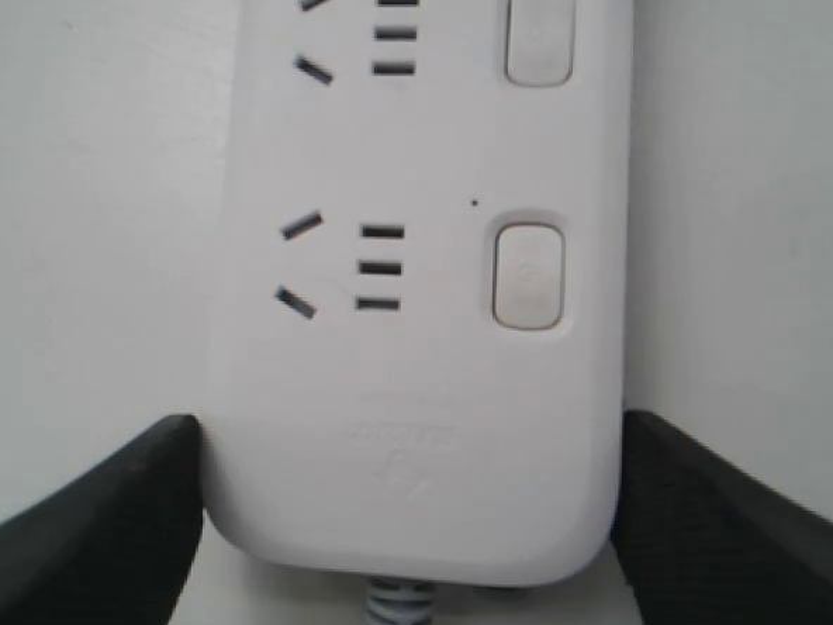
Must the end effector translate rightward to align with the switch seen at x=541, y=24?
yes
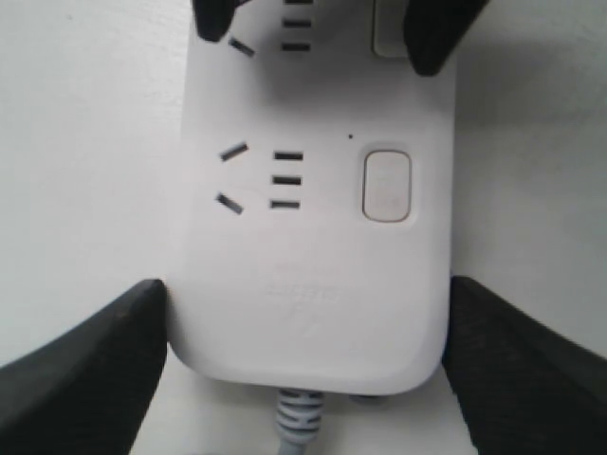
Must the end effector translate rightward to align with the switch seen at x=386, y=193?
yes
